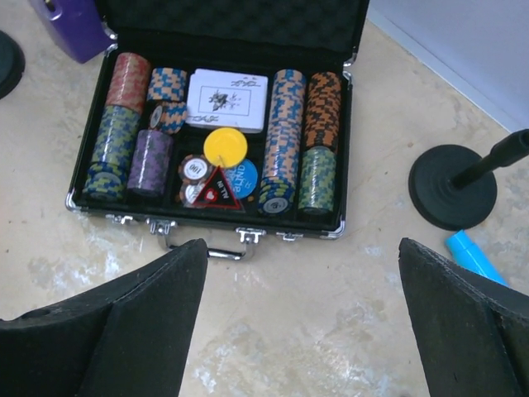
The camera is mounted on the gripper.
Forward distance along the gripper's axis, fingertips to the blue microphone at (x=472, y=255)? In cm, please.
15.2 cm.
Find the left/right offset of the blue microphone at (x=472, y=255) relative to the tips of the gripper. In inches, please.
Right by 7.5 in.
